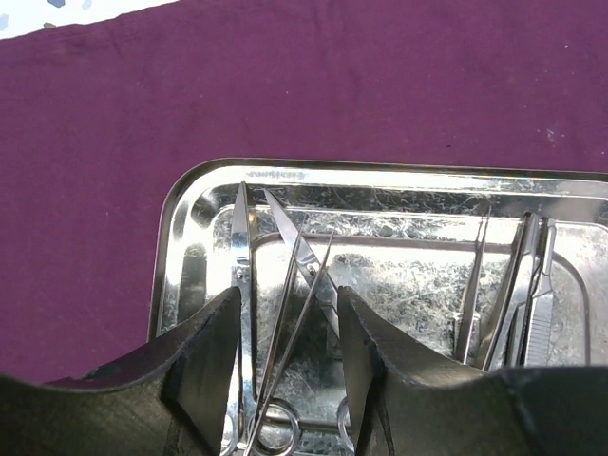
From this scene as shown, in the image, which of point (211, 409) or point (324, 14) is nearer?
point (211, 409)

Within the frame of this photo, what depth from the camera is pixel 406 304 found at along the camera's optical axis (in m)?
0.18

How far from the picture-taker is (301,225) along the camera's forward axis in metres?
0.19

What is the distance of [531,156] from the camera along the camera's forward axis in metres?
0.19

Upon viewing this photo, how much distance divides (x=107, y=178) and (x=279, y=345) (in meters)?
0.13

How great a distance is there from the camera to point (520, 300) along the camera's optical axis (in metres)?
0.17

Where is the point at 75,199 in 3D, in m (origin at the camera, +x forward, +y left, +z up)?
(0.205, 0.131, 0.017)

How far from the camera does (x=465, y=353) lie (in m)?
0.17

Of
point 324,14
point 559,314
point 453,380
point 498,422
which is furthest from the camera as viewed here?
point 324,14

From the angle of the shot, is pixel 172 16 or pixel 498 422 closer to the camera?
pixel 498 422

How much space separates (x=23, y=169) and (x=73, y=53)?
75 millimetres

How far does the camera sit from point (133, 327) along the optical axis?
0.19m

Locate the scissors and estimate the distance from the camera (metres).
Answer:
[306,260], 0.188 metres

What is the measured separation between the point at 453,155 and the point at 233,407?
0.17 meters

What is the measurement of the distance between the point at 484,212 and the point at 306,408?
0.13 meters

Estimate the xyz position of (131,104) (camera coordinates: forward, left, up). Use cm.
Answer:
(21.0, 10.2, 7.3)

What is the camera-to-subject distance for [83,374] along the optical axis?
0.19 meters

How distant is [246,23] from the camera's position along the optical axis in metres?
0.21
